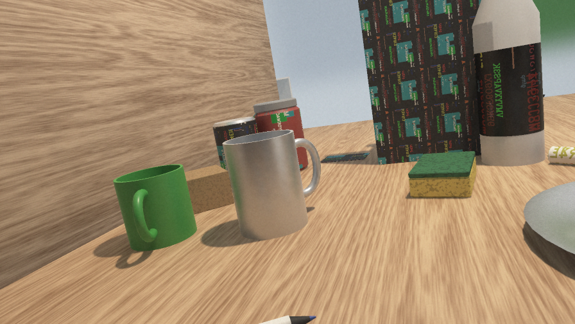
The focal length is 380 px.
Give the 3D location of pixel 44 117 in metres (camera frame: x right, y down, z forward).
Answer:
(-0.328, -0.059, 0.513)

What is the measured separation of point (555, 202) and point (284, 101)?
0.421 metres

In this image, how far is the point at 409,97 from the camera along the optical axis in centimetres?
58.6

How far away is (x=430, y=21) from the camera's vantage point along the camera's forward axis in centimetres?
55.3

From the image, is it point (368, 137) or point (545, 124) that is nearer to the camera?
point (545, 124)

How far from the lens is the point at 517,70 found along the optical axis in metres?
0.467

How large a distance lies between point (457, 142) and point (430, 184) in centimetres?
19.2

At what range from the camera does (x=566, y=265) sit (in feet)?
0.845

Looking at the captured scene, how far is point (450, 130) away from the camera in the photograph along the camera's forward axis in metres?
0.580

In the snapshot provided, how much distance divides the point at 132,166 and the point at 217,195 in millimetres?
212

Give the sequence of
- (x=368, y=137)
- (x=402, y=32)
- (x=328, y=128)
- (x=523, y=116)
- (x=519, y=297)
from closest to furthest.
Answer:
(x=519, y=297) < (x=523, y=116) < (x=402, y=32) < (x=368, y=137) < (x=328, y=128)

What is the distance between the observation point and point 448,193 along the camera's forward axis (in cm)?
41.9

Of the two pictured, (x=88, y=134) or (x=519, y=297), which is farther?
(x=88, y=134)

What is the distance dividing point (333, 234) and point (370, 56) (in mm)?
329

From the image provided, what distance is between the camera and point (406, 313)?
0.775 ft

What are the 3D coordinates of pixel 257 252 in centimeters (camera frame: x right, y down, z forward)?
(-2.9, 8.7, 36.4)

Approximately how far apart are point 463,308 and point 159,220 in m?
0.308

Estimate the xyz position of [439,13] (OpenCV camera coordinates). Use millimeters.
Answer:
(219, -214, 548)

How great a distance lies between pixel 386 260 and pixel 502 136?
294 mm

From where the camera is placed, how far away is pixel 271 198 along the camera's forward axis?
1.260 feet

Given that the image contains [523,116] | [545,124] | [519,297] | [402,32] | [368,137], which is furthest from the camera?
[368,137]

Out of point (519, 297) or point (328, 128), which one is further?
point (328, 128)

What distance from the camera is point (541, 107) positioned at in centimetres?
48.3
